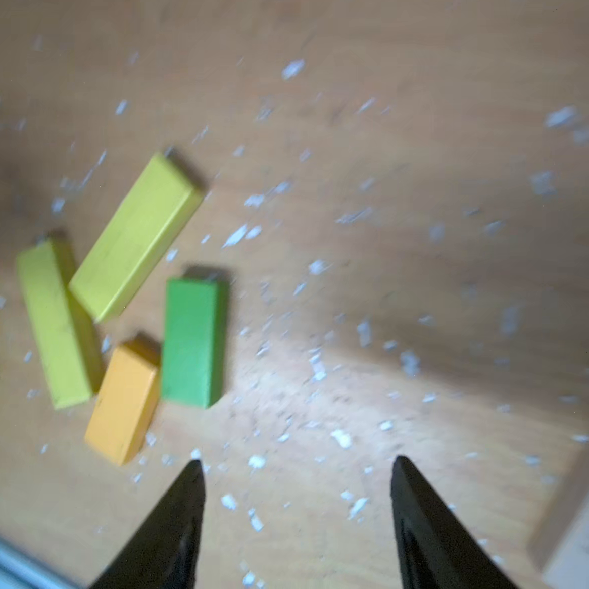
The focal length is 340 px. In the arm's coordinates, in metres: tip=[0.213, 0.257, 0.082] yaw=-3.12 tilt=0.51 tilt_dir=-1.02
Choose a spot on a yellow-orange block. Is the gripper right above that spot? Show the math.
Yellow-orange block: pixel (128, 397)
Spot straight below the gripper: (331, 390)
Gap right in the image ≈ -0.109 m
Gap up in the image ≈ -0.009 m
Image right, in the arm's axes = (cos(yaw), sin(yaw)) = (cos(-3.12), sin(-3.12)) = (-1.000, -0.022)
Image up, in the arm's axes = (-sin(yaw), cos(yaw)) = (0.022, -1.000)
Move = gap right × image right + gap up × image up = -0.109 × (-1.000, -0.022) + (-0.009) × (0.022, -1.000) = (0.109, 0.011) m
Target = tip + move = (0.213, 0.257) + (0.109, 0.011) = (0.322, 0.268) m
Length of the move = √(0.109² + 0.011²) = 0.110 m
Lined up (within 0.02 m)? 0.110 ≥ 0.02, so no
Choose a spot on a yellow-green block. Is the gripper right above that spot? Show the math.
Yellow-green block: pixel (162, 200)
Spot straight below the gripper: (331, 390)
Gap right in the image ≈ -0.085 m
Gap up in the image ≈ 0.089 m
Image right, in the arm's axes = (cos(yaw), sin(yaw)) = (cos(-3.12), sin(-3.12)) = (-1.000, -0.022)
Image up, in the arm's axes = (-sin(yaw), cos(yaw)) = (0.022, -1.000)
Move = gap right × image right + gap up × image up = -0.085 × (-1.000, -0.022) + 0.089 × (0.022, -1.000) = (0.087, -0.087) m
Target = tip + move = (0.213, 0.257) + (0.087, -0.087) = (0.300, 0.170) m
Length of the move = √(0.087² + (-0.087)²) = 0.123 m
Lined up (within 0.02 m)? 0.123 ≥ 0.02, so no
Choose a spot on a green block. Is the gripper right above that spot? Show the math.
Green block: pixel (195, 315)
Spot straight below the gripper: (331, 390)
Gap right in the image ≈ -0.065 m
Gap up in the image ≈ 0.034 m
Image right, in the arm's axes = (cos(yaw), sin(yaw)) = (cos(-3.12), sin(-3.12)) = (-1.000, -0.022)
Image up, in the arm's axes = (-sin(yaw), cos(yaw)) = (0.022, -1.000)
Move = gap right × image right + gap up × image up = -0.065 × (-1.000, -0.022) + 0.034 × (0.022, -1.000) = (0.066, -0.033) m
Target = tip + move = (0.213, 0.257) + (0.066, -0.033) = (0.279, 0.224) m
Length of the move = √(0.066² + (-0.033)²) = 0.074 m
Lined up (within 0.02 m)? 0.074 ≥ 0.02, so no
